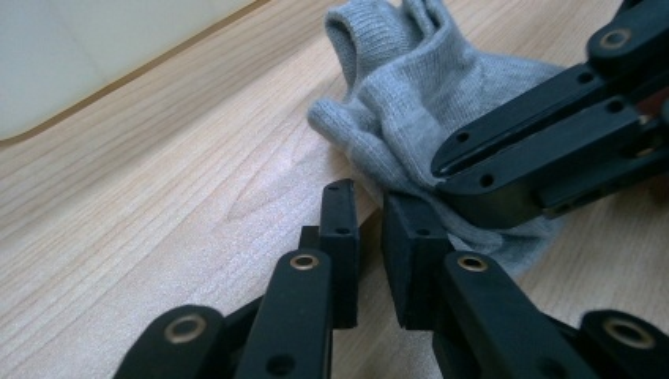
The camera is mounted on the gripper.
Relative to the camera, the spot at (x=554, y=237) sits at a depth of 0.111m.
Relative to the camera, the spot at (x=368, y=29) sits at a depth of 0.101m.
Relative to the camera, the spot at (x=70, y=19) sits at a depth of 0.118m.
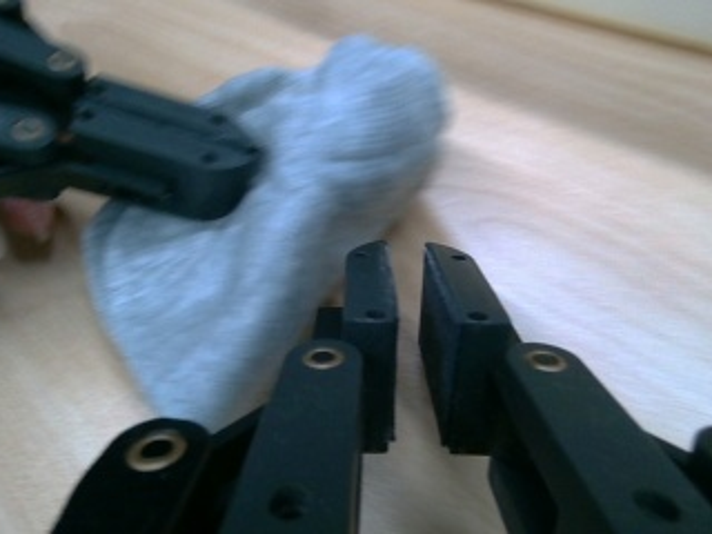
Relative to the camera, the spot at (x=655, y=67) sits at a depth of 0.142m.
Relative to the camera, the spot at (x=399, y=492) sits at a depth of 0.100m.
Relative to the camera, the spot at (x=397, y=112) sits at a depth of 0.090m.
